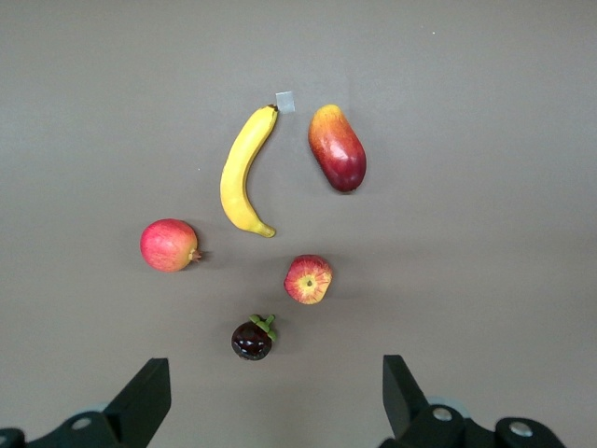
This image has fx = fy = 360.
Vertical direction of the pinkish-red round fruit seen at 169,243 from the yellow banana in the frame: down
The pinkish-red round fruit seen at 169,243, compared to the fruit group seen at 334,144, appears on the left side in the image.
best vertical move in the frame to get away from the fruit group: down
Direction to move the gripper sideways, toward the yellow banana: left.
